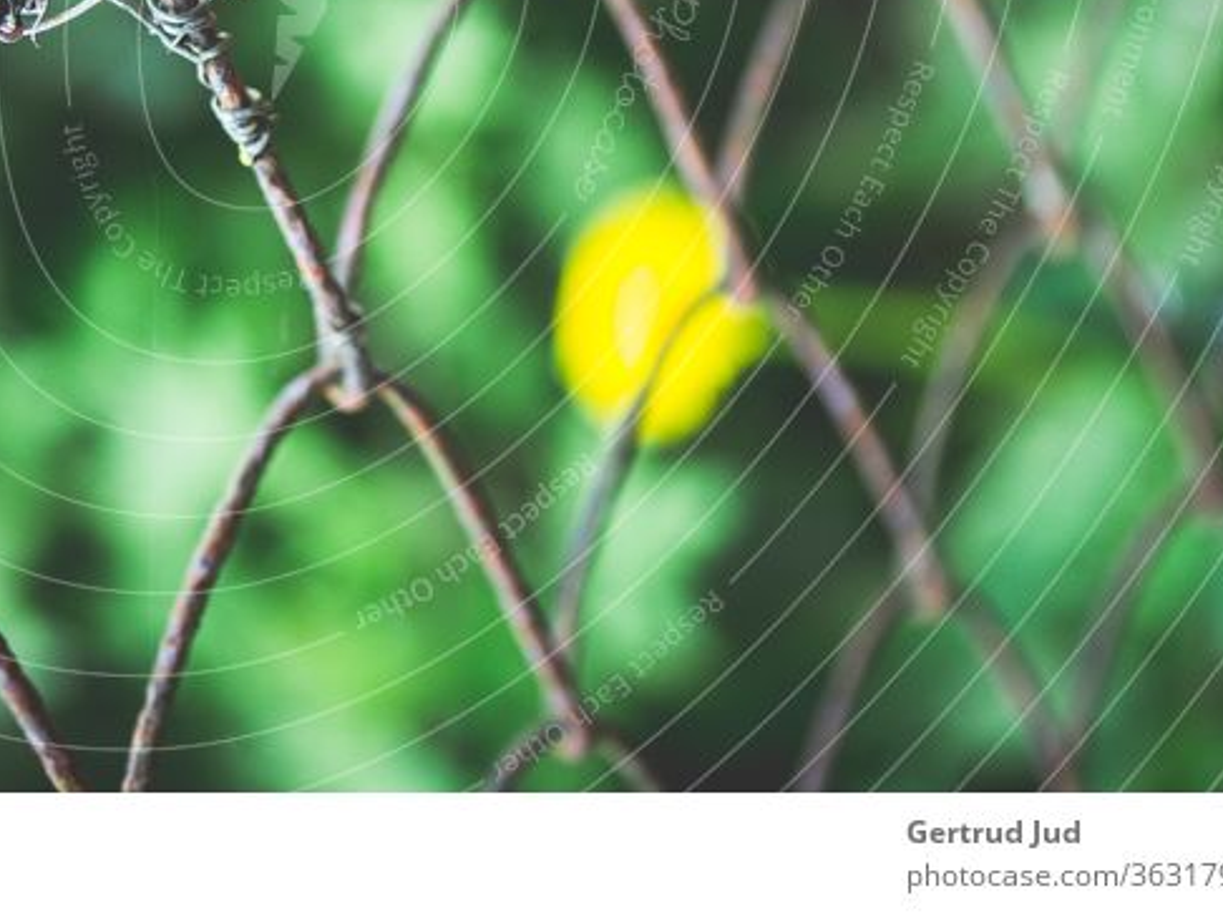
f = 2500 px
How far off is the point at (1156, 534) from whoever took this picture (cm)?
35.1 cm.
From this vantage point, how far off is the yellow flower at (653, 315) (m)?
0.341 m.
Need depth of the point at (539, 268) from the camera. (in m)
0.345 m.
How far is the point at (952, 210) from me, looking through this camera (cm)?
35.7 cm.
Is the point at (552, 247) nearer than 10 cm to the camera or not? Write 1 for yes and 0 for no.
0
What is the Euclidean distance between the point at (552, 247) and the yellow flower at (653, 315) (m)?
0.017 m.
